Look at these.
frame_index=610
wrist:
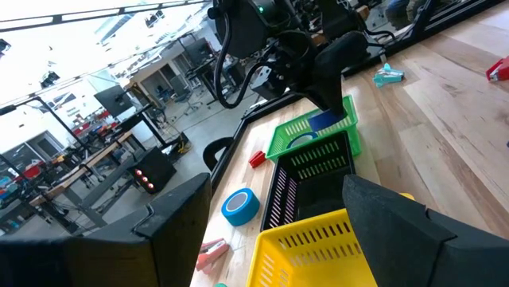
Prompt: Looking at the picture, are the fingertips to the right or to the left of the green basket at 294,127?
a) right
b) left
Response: b

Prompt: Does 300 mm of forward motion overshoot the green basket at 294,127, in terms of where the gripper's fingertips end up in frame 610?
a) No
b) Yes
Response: a

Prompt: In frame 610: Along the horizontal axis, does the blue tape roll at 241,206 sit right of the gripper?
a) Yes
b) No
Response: b

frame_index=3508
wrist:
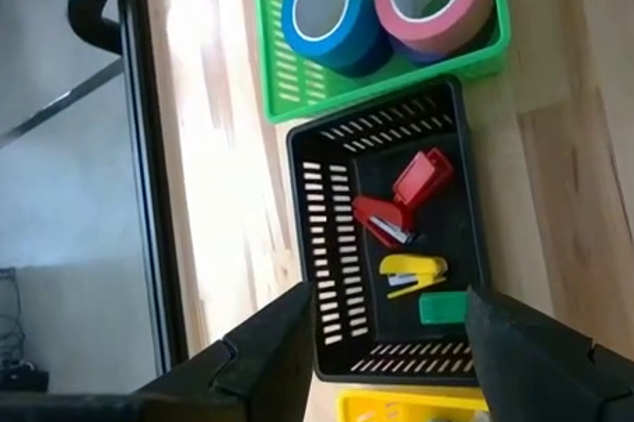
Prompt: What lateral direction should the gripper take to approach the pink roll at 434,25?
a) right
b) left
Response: a

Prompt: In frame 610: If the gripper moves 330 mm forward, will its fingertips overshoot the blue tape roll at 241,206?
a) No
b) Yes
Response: b

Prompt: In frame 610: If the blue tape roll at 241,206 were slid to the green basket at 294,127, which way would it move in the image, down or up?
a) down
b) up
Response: b

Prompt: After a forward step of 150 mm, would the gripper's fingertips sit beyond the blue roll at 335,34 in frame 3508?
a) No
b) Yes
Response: a

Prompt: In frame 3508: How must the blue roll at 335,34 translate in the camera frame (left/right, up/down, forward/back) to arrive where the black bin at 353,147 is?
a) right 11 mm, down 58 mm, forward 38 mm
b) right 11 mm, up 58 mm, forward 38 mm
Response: a

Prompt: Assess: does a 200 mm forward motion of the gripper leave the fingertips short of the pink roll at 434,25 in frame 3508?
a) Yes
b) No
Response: b

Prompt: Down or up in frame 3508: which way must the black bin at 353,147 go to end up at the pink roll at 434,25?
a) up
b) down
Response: a

